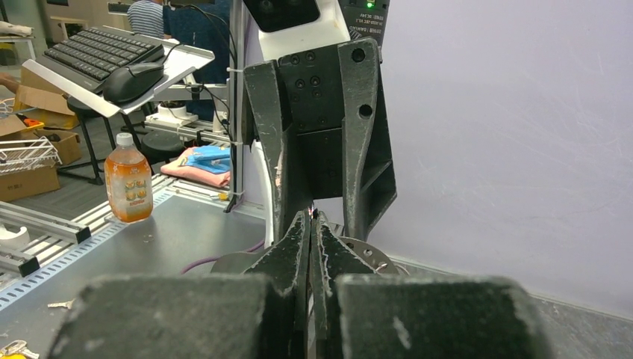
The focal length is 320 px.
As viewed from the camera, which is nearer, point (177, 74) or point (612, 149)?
point (177, 74)

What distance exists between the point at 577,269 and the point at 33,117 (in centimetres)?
376.9

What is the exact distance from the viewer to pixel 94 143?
273.7cm

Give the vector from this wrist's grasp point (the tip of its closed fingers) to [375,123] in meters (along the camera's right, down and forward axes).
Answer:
(0.039, -0.051, 0.048)

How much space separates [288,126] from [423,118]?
21.37 inches

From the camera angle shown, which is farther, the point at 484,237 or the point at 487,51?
the point at 484,237

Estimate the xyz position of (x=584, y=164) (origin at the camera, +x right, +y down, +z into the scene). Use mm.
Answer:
(524, -32, 623)

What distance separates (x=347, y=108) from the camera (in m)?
0.182

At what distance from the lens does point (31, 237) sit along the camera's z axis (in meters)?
0.666

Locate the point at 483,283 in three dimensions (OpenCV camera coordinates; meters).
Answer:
(0.017, 0.010, 0.033)

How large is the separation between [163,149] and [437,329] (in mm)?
1768

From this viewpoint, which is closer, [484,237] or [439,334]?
[439,334]

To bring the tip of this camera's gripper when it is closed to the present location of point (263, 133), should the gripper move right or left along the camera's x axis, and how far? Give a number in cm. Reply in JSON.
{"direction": "left", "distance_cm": 3.0}

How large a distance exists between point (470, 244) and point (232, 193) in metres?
0.606

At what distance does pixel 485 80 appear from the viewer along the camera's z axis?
61.4 centimetres

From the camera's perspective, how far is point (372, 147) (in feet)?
0.665

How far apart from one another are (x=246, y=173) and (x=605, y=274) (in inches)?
33.58

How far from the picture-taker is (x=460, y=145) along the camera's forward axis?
676mm

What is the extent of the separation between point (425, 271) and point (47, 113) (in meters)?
3.449

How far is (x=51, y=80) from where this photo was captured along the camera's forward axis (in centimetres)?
58.1

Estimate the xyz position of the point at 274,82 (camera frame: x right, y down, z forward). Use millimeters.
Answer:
(-24, -59, 194)

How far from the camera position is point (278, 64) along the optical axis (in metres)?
0.201

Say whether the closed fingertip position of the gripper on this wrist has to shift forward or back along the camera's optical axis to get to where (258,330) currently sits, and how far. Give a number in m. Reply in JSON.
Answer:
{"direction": "back", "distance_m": 0.116}

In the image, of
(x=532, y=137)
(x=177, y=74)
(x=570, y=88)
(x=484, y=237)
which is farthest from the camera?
(x=484, y=237)

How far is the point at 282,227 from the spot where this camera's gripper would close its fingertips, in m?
0.024

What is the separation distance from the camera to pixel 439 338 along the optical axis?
0.029 m

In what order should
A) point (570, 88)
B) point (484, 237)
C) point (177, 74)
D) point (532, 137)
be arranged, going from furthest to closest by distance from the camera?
point (484, 237) > point (532, 137) > point (570, 88) > point (177, 74)
